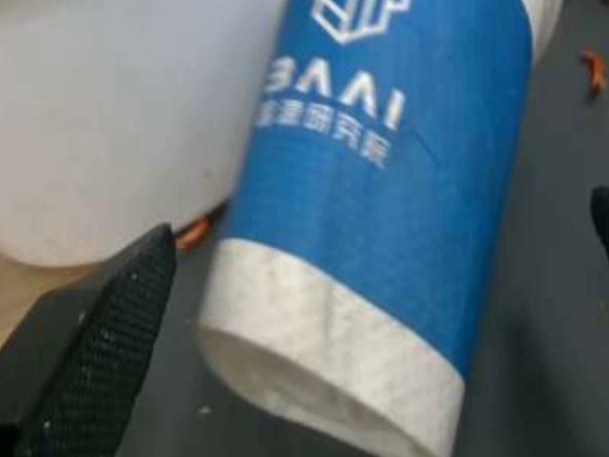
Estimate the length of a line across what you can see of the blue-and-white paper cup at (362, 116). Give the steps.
Actual size ≈ 6.4 cm
Endpoints: (264, 93), (514, 153)
Apparent size = √((514 − 264)² + (153 − 93)²) = 257 px
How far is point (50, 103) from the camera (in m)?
0.139
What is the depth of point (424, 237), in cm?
10.6
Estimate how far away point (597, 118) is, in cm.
18.3
